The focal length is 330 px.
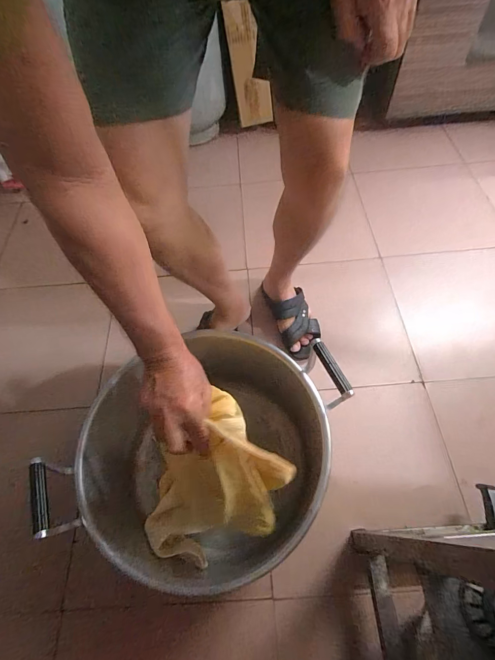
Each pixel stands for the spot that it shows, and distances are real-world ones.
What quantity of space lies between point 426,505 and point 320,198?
631mm

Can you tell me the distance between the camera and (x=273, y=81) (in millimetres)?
476

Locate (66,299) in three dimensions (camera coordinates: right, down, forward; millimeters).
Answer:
(-660, -110, 1207)

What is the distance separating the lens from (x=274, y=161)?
1.387 meters

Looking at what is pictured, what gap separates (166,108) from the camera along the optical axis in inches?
17.70

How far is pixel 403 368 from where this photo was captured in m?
0.809

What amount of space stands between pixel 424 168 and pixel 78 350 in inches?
57.77

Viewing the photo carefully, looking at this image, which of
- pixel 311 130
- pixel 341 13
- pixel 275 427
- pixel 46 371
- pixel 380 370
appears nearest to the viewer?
pixel 341 13

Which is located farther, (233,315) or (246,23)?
(246,23)

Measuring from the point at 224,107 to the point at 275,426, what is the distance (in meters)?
1.220

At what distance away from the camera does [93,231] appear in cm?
33.1

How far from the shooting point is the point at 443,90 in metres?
1.244

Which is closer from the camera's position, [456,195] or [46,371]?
[46,371]

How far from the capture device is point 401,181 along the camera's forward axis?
52.40 inches

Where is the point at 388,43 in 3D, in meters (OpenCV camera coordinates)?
(0.158, -0.318, 0.381)

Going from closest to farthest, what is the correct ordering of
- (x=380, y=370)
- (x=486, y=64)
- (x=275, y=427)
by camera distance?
(x=275, y=427), (x=380, y=370), (x=486, y=64)

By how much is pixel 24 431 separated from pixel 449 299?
1.395 meters

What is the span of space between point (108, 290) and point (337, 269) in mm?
799

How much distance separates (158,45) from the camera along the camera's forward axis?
1.368ft

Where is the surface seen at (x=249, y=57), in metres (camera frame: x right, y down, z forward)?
(0.006, -0.919, 1.152)

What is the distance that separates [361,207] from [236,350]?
0.667m

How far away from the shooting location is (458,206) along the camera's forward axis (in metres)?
1.205
